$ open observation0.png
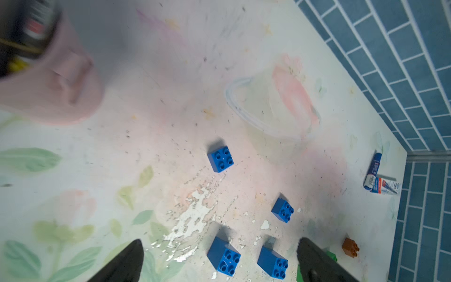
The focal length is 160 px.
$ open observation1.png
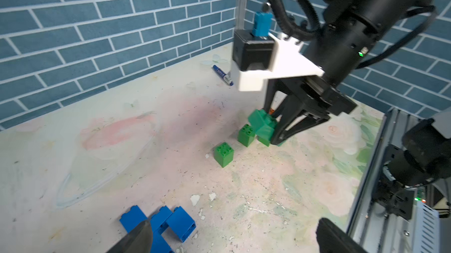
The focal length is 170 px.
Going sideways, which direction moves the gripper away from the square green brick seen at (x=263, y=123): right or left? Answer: left
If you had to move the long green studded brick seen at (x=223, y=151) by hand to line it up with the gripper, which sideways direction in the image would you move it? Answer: right
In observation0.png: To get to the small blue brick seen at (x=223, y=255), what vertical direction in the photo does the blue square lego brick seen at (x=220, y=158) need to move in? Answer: down
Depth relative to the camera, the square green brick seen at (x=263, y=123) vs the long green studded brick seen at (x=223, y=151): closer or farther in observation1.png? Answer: closer
